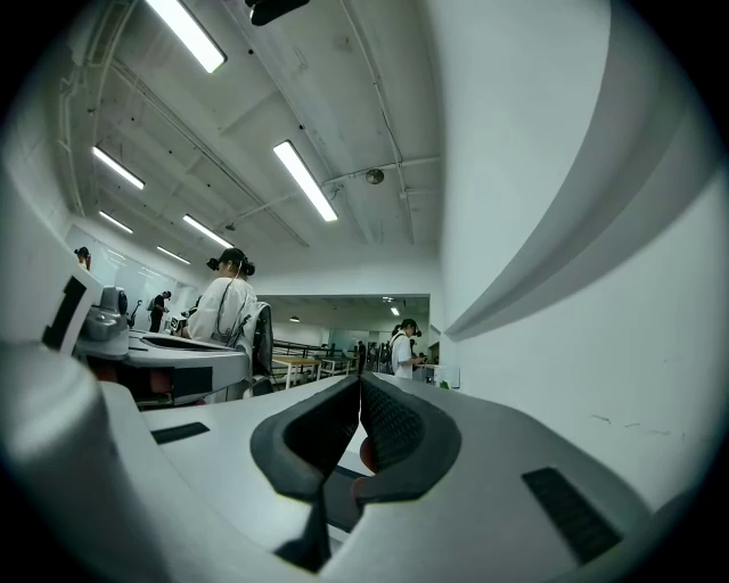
| point (440, 247) minus point (407, 144) depth (metres) | 1.04 |
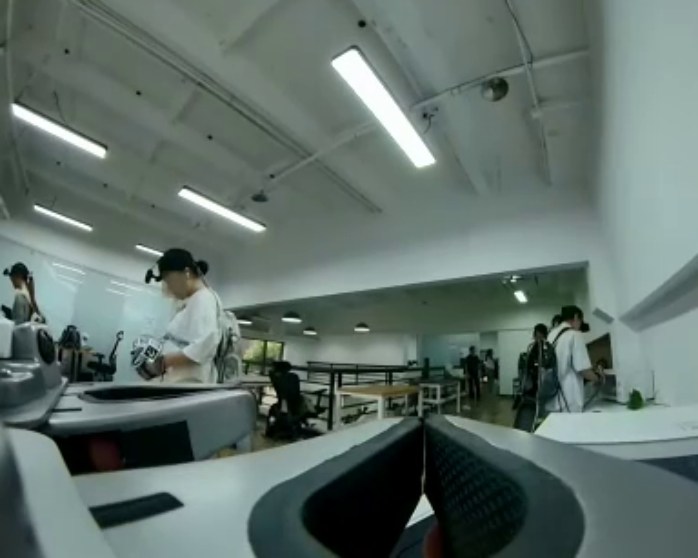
| point (391, 191) minus point (622, 373) depth (metres) | 2.31 |
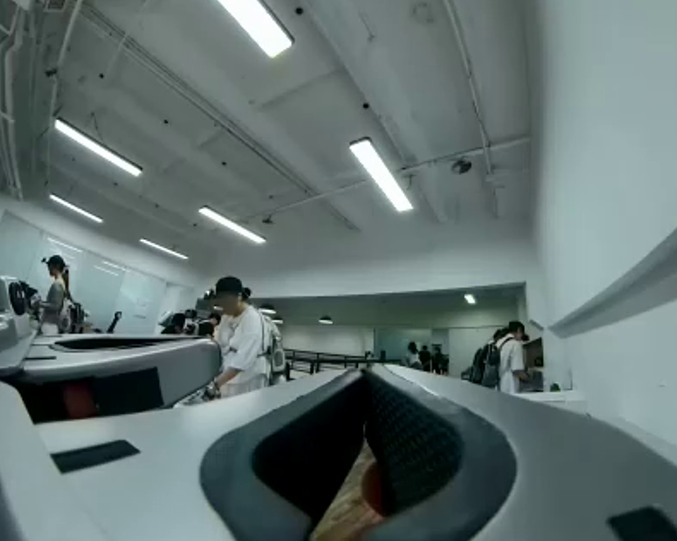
| point (343, 148) minus point (503, 19) depth (metres) | 1.83 |
